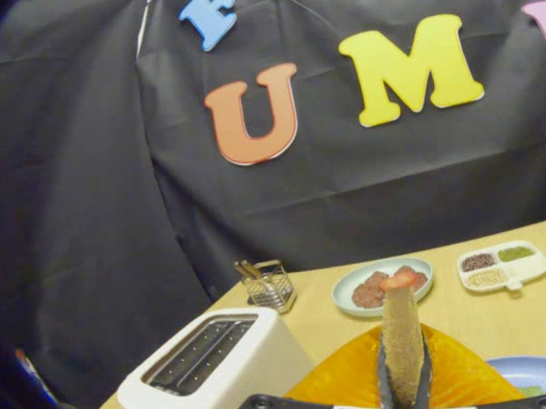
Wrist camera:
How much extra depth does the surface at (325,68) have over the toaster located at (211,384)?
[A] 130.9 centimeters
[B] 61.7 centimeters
B
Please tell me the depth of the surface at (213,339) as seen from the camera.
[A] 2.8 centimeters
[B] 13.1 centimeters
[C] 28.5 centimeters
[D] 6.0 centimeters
C
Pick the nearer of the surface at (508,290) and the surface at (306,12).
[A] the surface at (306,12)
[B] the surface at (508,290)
B
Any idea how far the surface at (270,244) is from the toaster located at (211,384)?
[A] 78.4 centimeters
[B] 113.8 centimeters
A
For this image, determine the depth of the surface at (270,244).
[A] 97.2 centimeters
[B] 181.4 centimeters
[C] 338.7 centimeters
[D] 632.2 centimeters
A
